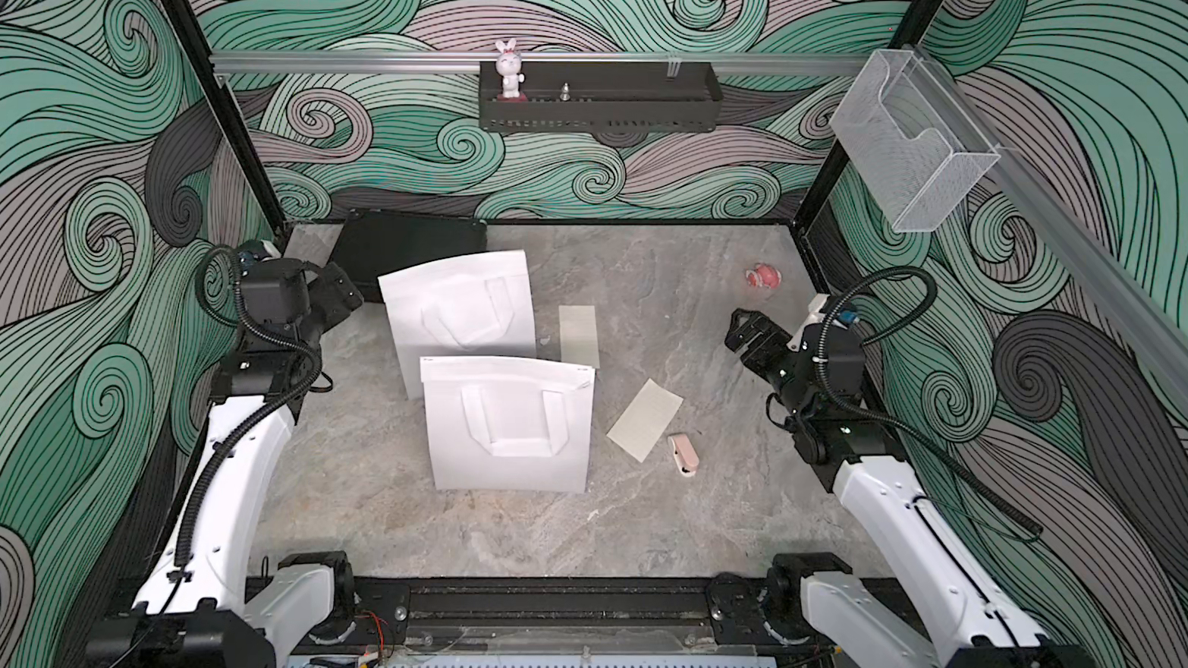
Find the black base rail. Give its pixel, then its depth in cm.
(388, 607), 74.4 cm
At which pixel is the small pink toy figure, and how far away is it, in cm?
(762, 275), 110.7 cm
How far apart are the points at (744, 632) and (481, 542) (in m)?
0.373
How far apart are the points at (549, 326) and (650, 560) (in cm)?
42.9
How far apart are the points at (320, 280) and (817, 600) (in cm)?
68.3
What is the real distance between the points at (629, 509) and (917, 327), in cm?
58.1
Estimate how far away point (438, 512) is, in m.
0.839
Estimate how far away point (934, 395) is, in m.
0.898
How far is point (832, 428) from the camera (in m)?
0.590
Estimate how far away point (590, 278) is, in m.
1.140
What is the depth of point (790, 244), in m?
1.194
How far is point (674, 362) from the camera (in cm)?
101.2
